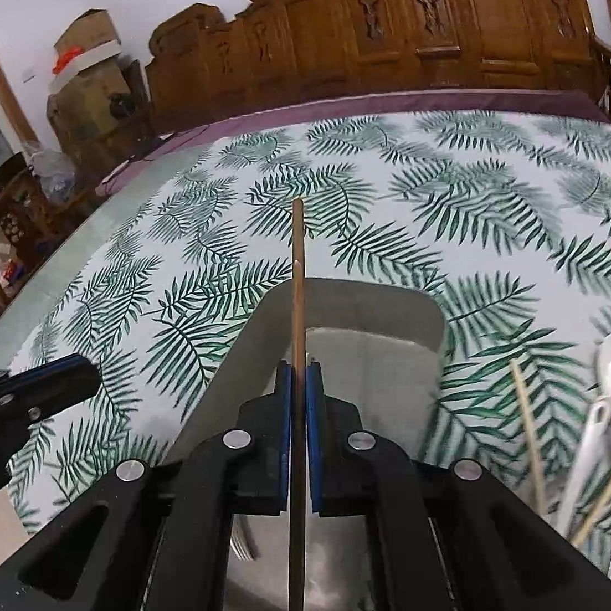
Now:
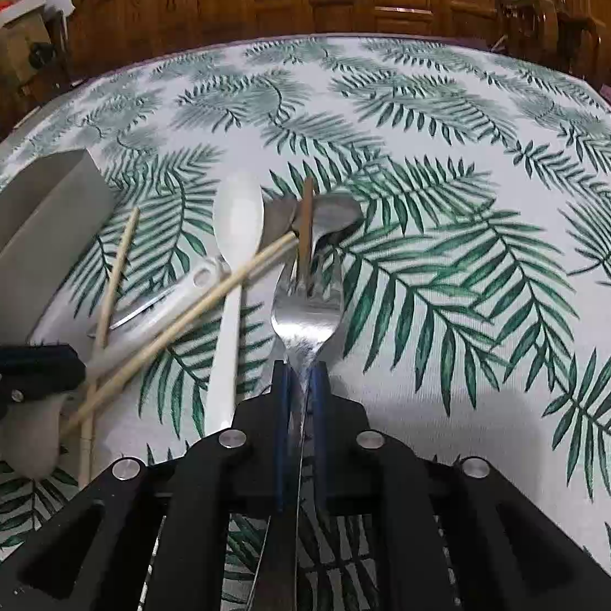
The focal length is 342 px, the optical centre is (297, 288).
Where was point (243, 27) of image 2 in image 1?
[348, 81]
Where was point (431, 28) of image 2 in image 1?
[538, 81]
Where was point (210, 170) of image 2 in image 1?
[535, 314]
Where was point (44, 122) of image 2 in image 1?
[167, 186]
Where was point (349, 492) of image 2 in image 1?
on the gripper
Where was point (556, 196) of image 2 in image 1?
out of view
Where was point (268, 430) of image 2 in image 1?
on the gripper
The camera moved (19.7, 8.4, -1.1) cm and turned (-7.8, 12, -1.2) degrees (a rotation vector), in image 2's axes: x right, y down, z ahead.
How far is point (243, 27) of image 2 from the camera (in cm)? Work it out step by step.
In image 1: (348, 81)
Lens distortion: too large to triangulate
Depth ≈ 102.4 cm
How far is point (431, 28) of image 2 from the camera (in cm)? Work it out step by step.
In image 1: (538, 81)
Lens distortion: too large to triangulate
Depth ≈ 82.2 cm
